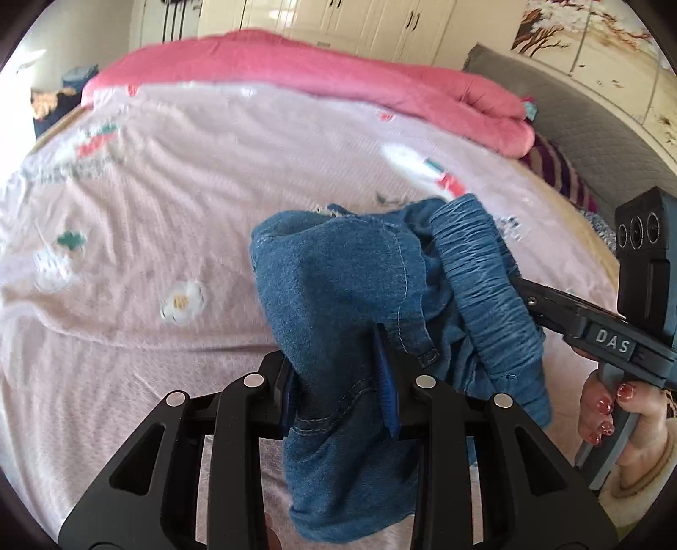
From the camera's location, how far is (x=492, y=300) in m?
0.111

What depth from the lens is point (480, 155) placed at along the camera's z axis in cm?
52.6

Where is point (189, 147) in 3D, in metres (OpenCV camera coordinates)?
(-0.189, -0.155, 0.266)

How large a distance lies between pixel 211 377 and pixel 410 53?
302.2 centimetres

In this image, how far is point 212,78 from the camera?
0.412m

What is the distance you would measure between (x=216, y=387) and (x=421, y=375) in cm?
11.4

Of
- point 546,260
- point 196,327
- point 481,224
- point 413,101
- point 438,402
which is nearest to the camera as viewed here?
point 438,402

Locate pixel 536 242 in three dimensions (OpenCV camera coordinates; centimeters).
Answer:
(32.5, -4.5, 33.5)

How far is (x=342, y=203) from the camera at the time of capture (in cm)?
26.5

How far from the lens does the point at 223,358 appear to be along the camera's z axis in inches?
5.54

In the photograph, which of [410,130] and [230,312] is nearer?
[230,312]

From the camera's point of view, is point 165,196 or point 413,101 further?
point 413,101

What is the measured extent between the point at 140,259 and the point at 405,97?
65.8 centimetres

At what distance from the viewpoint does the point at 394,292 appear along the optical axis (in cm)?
11.1

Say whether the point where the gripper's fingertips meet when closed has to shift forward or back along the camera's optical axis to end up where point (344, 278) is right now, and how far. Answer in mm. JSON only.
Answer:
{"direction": "back", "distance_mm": 26}

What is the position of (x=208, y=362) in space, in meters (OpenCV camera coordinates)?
(-0.078, 0.056, 0.136)

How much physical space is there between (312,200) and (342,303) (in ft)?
0.578

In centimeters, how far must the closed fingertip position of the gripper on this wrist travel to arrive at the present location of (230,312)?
8.0

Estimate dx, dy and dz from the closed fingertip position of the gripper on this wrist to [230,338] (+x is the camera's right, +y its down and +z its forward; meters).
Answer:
(-0.067, 0.009, 0.020)

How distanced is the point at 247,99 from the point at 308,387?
507mm

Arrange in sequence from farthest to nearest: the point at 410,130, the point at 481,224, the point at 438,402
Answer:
the point at 410,130 → the point at 481,224 → the point at 438,402

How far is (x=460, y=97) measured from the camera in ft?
2.606

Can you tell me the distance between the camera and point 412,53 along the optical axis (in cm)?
192.4

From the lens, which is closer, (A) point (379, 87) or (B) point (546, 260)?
(B) point (546, 260)

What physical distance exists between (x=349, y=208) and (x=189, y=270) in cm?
16.5

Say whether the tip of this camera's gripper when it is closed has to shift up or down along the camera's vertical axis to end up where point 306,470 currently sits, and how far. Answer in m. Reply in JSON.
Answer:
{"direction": "down", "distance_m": 0.039}

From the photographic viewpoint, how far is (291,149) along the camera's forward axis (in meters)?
0.313
